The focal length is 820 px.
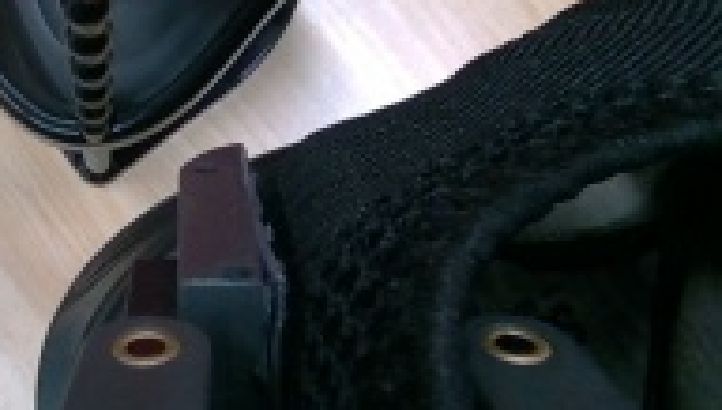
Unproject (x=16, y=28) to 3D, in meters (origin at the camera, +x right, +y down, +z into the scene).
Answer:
(-0.165, -0.085, 0.368)

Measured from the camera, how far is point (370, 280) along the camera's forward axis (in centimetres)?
7.9

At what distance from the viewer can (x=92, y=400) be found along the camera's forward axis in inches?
2.48

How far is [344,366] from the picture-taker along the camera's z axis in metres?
0.07

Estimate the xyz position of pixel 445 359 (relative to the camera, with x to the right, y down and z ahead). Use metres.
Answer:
(0.007, 0.013, 0.070)

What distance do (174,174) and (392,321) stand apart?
1.399 ft

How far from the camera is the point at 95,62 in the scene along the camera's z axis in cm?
26.6

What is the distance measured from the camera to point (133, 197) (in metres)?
0.48

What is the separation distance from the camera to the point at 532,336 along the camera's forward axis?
7.8 centimetres

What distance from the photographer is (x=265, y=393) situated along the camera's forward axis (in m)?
0.08

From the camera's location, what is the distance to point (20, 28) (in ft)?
1.21

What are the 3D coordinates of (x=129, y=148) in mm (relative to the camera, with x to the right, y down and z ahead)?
(-137, -33, 470)

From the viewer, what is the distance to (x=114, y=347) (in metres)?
0.07

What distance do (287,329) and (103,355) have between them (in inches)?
0.80
